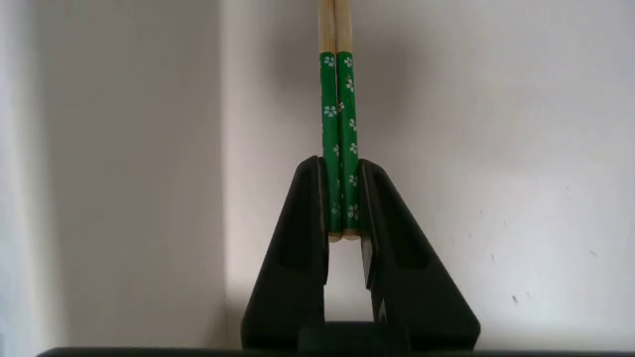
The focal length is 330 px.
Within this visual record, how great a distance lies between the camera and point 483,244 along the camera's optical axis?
208 millimetres

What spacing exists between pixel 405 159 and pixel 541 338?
0.491 feet

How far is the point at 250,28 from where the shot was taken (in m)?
0.19

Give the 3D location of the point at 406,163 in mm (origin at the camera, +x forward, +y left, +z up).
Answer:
(206, -57, 9)

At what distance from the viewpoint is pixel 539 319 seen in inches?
8.36

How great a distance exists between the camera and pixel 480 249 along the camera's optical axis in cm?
20.9

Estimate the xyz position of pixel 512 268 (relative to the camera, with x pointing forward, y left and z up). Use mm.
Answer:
(208, -127, -59)

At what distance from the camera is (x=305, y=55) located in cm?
19.0

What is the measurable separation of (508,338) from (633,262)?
8.6cm

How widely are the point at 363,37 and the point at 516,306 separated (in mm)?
200

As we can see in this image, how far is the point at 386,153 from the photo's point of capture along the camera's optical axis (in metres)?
0.21

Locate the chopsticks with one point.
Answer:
(337,118)

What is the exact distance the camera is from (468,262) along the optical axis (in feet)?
0.70

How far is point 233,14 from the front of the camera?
0.20m
